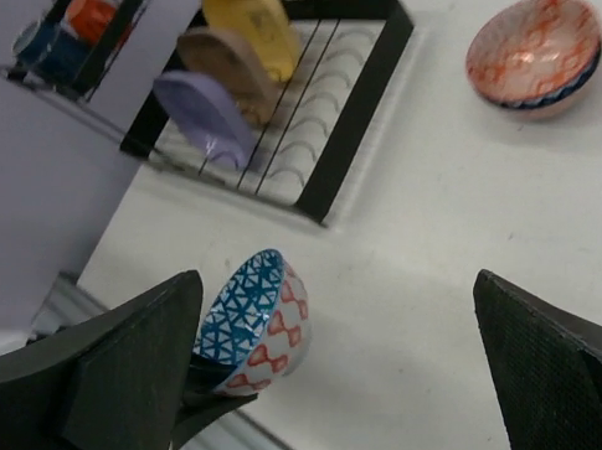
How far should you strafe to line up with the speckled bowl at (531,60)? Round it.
Right by 19 centimetres.

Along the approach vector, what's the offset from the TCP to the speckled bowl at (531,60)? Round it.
Approximately 34 centimetres.

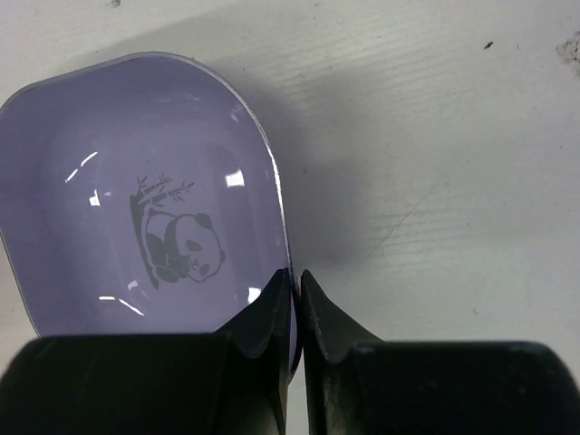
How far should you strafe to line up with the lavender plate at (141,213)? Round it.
Left by 8 centimetres.

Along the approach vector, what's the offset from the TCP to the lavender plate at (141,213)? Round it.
Approximately 3 centimetres.

